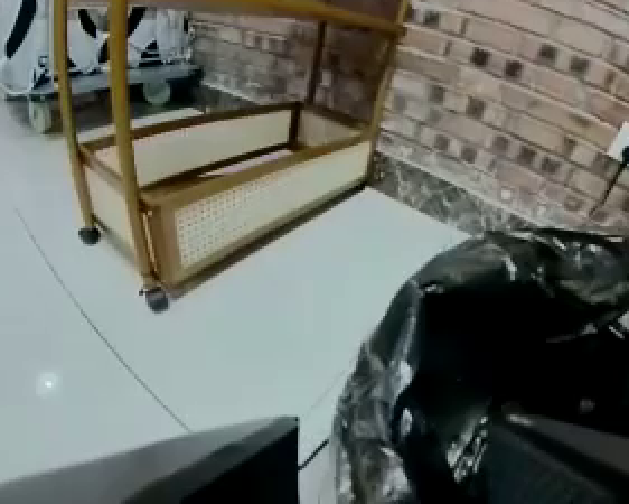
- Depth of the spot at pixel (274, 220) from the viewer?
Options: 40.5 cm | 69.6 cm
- 69.6 cm
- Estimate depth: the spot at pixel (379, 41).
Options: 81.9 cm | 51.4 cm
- 81.9 cm
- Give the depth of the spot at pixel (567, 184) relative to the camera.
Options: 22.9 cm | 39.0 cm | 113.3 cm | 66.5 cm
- 66.5 cm
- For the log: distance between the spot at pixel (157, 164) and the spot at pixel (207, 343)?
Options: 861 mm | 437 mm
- 437 mm
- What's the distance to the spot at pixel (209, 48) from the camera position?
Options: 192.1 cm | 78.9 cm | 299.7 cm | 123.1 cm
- 123.1 cm
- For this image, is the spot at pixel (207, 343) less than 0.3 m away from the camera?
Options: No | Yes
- No
